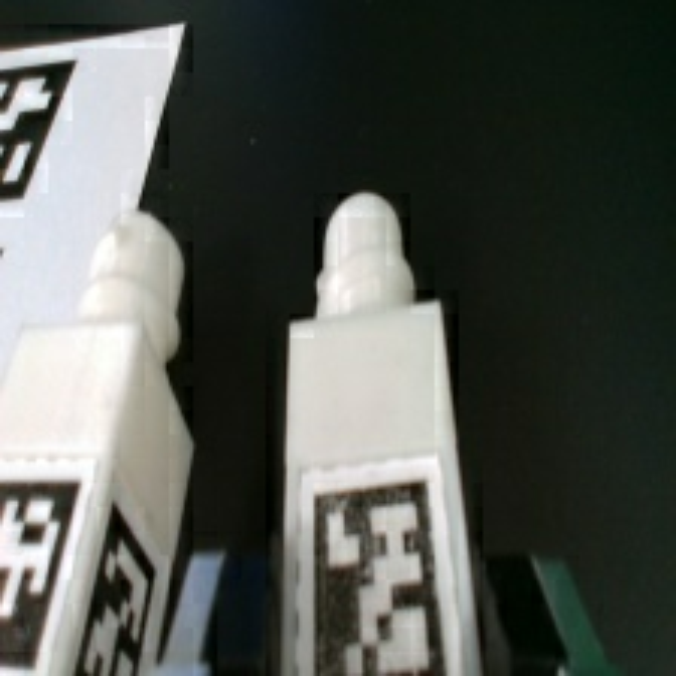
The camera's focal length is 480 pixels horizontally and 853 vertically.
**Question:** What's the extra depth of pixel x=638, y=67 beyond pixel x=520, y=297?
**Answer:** 1.1 inches

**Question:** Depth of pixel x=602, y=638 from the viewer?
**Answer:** 3.8 inches

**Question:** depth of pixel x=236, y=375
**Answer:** 5.1 inches

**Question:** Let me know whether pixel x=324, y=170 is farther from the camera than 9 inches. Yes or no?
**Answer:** No

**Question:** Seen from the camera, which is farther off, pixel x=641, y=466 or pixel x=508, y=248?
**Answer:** Pixel x=508, y=248

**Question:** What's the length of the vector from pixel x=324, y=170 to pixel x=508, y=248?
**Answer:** 2.3 inches

